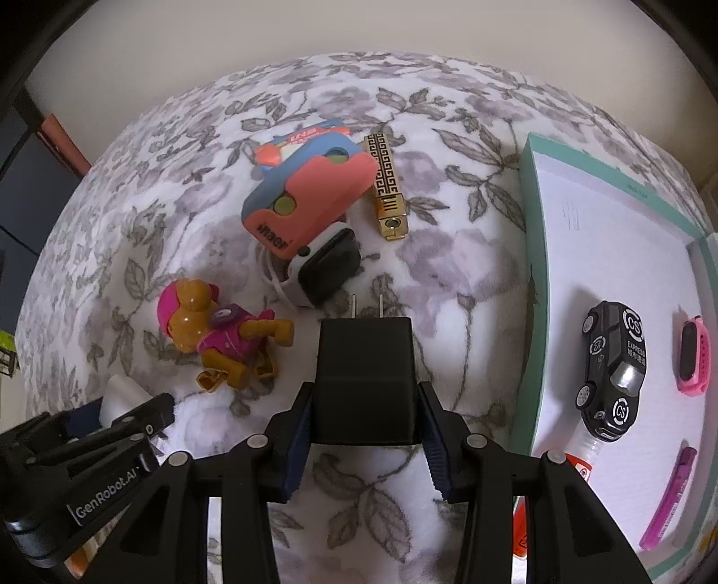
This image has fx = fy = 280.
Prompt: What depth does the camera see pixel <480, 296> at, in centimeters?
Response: 13.5cm.

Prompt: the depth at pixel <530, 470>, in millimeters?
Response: 62mm.

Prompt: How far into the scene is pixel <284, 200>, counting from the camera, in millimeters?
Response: 117mm.

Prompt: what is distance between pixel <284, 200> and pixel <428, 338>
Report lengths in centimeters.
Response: 9.5cm.

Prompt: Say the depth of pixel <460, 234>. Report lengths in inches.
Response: 5.8in.

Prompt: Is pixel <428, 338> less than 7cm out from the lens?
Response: No.

